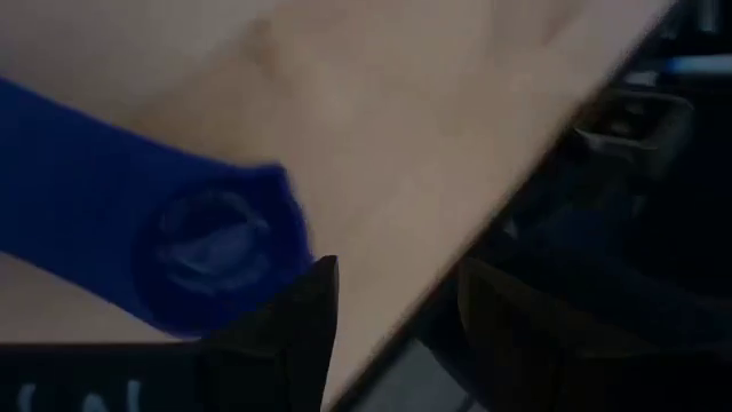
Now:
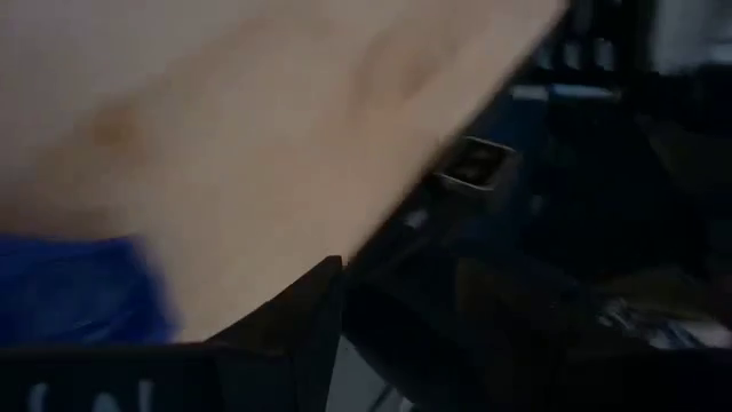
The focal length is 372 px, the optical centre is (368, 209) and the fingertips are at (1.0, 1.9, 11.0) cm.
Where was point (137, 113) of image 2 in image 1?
[281, 34]
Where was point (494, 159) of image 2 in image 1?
[652, 116]
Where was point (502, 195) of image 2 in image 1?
[666, 153]
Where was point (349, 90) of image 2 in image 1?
[485, 33]
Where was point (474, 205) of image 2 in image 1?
[629, 168]
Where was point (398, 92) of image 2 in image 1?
[534, 39]
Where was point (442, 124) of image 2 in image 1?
[579, 81]
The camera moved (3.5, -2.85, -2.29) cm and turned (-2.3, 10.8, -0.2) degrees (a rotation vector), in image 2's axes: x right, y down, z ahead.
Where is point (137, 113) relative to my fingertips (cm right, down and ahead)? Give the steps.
Match in image 1: (281, 34)
Lens distortion: small
With the camera's turn undone = (281, 34) rotated by (2.3, -10.8, 0.2) degrees = (201, 2)
Shift in y = 2 - 113 = -111 px
Pixels from centre = 2 - 209 = -207 px
Depth = (focal length · move down - pixels from centre · move ahead) / shift = (372 · (-2.85) - (-207) · (-2.29)) / (-111) = (-1060.2 - 474.03) / (-111) = -1534.23 / (-111) = 13.8 cm
Right of the camera = (x - centre x) · depth / focal length = (137 - 368) · 13.8 / 372 = -8.6 cm
Down from the camera = (y - centre y) · depth / focal length = (113 - 209) · 13.8 / 372 = -3.6 cm
From the fingertips = (right, down, depth) - fingertips = (-8.6, -3.6, 13.8) - (1.0, 1.9, 11.0) = (-9.6, -5.5, 2.8) cm
Between the fingers? no
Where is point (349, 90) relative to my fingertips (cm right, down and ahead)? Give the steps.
Match in image 1: (485, 33)
Lens distortion: small
With the camera's turn undone = (485, 33) rotated by (2.3, -10.8, 0.2) degrees = (414, 22)
Shift in y = 22 - 90 = -68 px
Pixels from centre = 22 - 209 = -187 px
Depth = (focal length · move down - pixels from centre · move ahead) / shift = (372 · (-2.85) - (-187) · (-2.29)) / (-68) = (-1060.2 - 428.23) / (-68) = -1488.43 / (-68) = 21.9 cm
Right of the camera = (x - centre x) · depth / focal length = (349 - 368) · 21.9 / 372 = -1.1 cm
Down from the camera = (y - centre y) · depth / focal length = (90 - 209) · 21.9 / 372 = -7.0 cm
From the fingertips = (right, down, depth) - fingertips = (-1.1, -7.0, 21.9) - (1.0, 1.9, 11.0) = (-2.1, -8.9, 10.9) cm
Between the fingers? no
